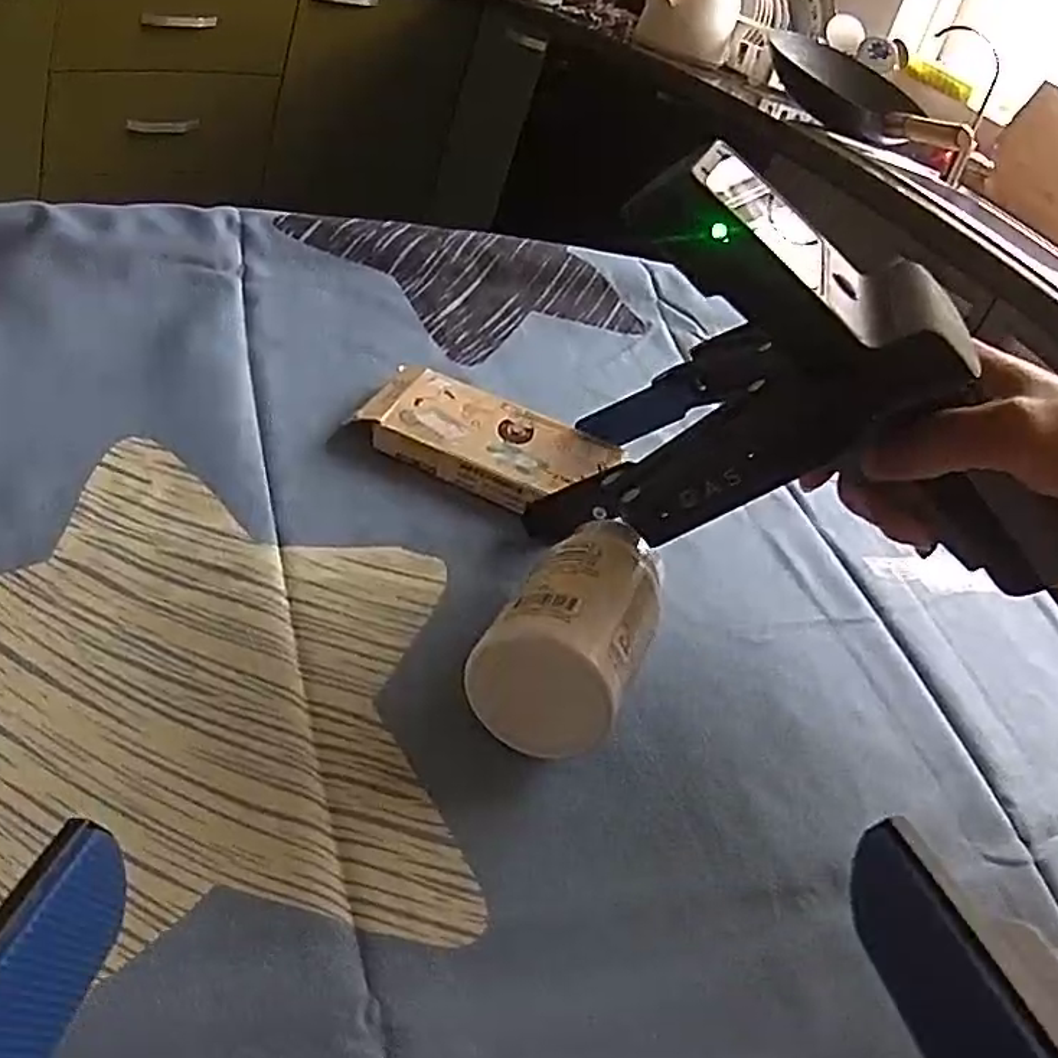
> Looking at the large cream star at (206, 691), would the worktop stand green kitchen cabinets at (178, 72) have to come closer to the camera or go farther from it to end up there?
closer
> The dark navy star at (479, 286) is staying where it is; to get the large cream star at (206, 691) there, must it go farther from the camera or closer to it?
farther
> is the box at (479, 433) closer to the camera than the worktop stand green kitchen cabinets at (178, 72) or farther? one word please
closer
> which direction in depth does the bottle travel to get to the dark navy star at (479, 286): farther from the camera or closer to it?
farther
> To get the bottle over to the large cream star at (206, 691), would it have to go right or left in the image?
left
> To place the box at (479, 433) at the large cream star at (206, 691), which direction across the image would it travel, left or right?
left
